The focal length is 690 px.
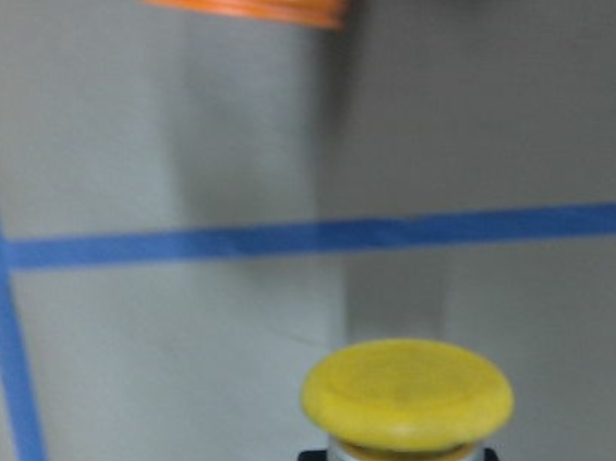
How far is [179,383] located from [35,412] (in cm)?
4.8

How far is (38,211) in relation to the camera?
207 millimetres

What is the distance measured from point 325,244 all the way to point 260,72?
5.3 centimetres

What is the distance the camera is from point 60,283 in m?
0.21

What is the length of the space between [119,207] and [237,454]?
0.09m

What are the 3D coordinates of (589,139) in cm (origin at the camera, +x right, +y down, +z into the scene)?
(8.0, -2.6, 19.5)

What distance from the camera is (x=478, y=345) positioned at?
21.5 centimetres

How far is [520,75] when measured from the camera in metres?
0.19

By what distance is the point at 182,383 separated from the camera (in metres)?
0.22

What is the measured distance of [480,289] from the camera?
21.0 cm

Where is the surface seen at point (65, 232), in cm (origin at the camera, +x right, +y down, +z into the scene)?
(-7.1, 0.1, 20.8)

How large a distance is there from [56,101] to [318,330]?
0.10 m

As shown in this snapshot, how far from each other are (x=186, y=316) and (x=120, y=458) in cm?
5.7

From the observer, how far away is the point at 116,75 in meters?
0.19

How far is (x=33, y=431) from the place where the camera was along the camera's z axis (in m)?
0.23

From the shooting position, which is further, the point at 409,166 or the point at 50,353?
the point at 50,353

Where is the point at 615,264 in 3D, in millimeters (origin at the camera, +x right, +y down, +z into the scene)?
(93, 10, 205)

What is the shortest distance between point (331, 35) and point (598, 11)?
7.2 cm

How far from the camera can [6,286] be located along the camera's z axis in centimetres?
21.4

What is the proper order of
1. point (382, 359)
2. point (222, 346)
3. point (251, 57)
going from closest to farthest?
point (382, 359)
point (251, 57)
point (222, 346)

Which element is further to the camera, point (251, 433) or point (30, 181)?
point (251, 433)

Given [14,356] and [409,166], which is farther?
[14,356]

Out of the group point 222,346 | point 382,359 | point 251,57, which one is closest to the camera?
point 382,359
